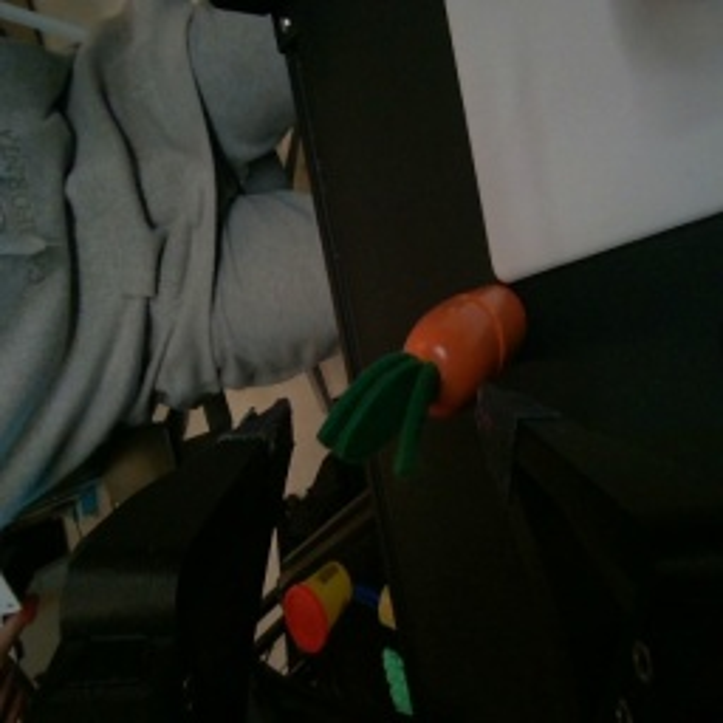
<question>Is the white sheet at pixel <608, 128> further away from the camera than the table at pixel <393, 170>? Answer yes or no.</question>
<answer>no</answer>
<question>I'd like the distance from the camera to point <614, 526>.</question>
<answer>7.8 cm</answer>
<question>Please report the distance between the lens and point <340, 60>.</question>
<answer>25.8 cm</answer>
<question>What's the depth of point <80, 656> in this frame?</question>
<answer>7.0 cm</answer>
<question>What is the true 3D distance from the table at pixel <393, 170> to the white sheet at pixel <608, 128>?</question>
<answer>10.7 cm</answer>
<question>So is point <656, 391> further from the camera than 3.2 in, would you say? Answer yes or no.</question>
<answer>yes</answer>
